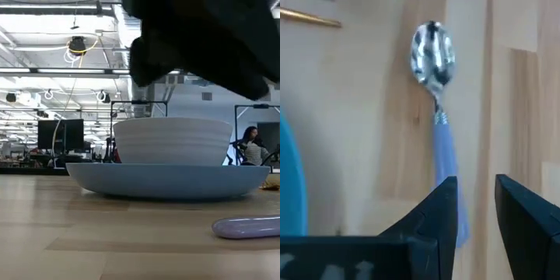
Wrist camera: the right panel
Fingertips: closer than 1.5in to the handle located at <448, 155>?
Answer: No
